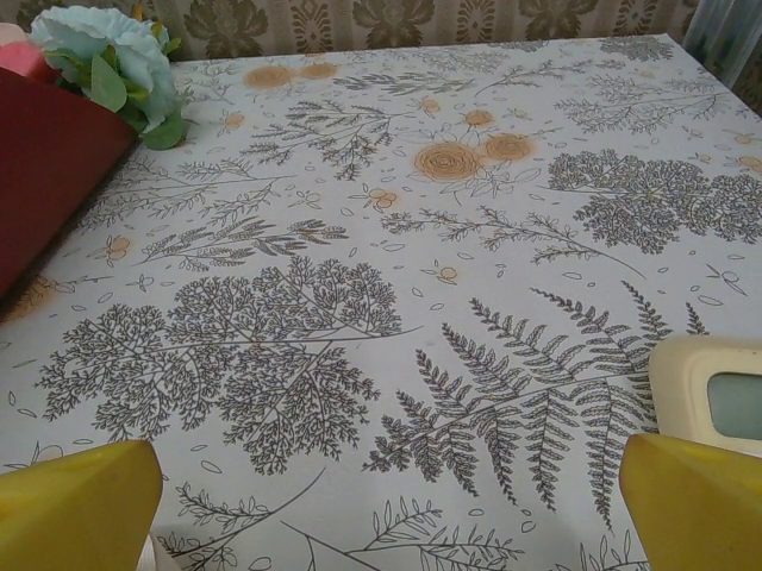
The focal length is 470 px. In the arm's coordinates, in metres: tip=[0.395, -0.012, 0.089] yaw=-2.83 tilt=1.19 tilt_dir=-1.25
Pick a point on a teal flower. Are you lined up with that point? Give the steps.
Teal flower: pixel (108, 54)
Spot straight below the gripper: (399, 555)
Gap right in the picture ~ -0.168 m
Gap up in the picture ~ 0.263 m
Picture right, in the arm's axes = (cos(yaw), sin(yaw)) = (cos(-2.83), sin(-2.83)) = (-0.952, -0.307)
Picture up, in the arm's axes = (-sin(yaw), cos(yaw)) = (0.307, -0.952)
Move = gap right * picture right + gap up * picture up = -0.168 * (-0.952, -0.307) + 0.263 * (0.307, -0.952) = (0.241, -0.199) m
Target = tip + move = (0.395, -0.012) + (0.241, -0.199) = (0.636, -0.211) m
Distance to move = sqrt(0.241**2 + (-0.199)**2) = 0.313 m
Lined up (within 0.02 m)? 0.313 >= 0.02, so no
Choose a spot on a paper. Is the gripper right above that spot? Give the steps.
Paper: pixel (48, 179)
Spot straight below the gripper: (399, 555)
Gap right in the picture ~ -0.171 m
Gap up in the picture ~ 0.162 m
Picture right, in the arm's axes = (cos(yaw), sin(yaw)) = (cos(-2.83), sin(-2.83)) = (-0.952, -0.307)
Picture up, in the arm's axes = (-sin(yaw), cos(yaw)) = (0.307, -0.952)
Move = gap right * picture right + gap up * picture up = -0.171 * (-0.952, -0.307) + 0.162 * (0.307, -0.952) = (0.213, -0.102) m
Target = tip + move = (0.395, -0.012) + (0.213, -0.102) = (0.608, -0.114) m
Distance to move = sqrt(0.213**2 + (-0.102)**2) = 0.236 m
Lined up (within 0.02 m)? 0.236 >= 0.02, so no
